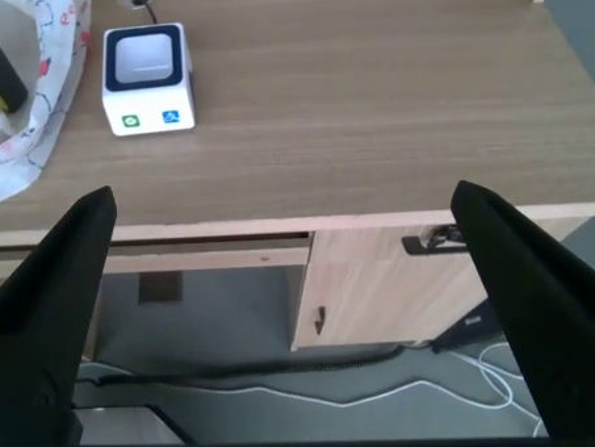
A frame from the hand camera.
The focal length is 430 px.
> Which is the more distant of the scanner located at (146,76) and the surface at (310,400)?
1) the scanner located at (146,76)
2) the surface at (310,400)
2
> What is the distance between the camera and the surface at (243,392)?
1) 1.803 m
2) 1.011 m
2
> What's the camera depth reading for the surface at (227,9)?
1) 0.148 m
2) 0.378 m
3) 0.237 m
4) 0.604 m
4
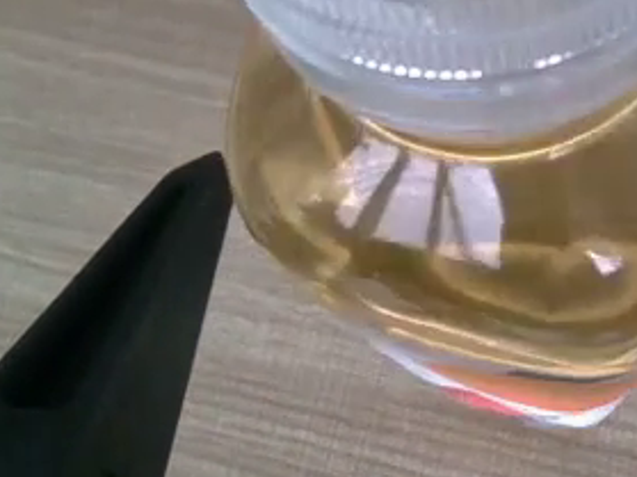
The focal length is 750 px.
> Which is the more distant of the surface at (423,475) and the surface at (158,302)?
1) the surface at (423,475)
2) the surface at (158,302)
1
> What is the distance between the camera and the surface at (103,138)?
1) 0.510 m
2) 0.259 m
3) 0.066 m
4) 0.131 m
2
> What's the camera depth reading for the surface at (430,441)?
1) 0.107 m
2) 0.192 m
2
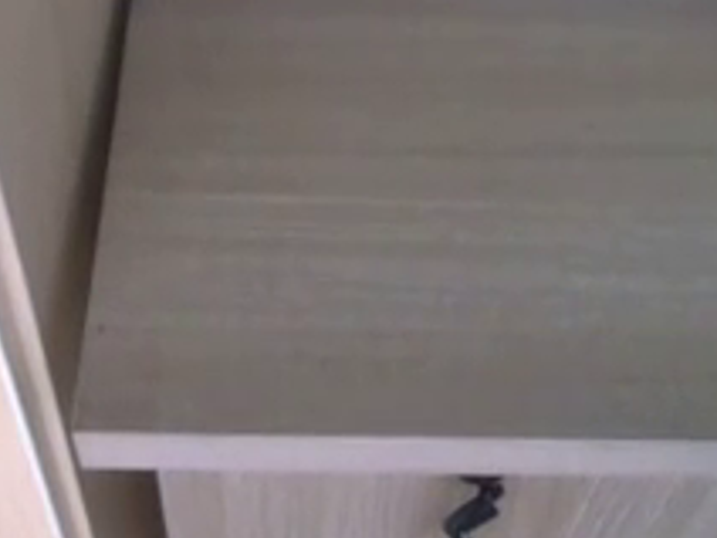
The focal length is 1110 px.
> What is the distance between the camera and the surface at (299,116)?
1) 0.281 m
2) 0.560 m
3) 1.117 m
2
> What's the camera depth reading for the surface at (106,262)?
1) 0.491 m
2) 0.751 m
1
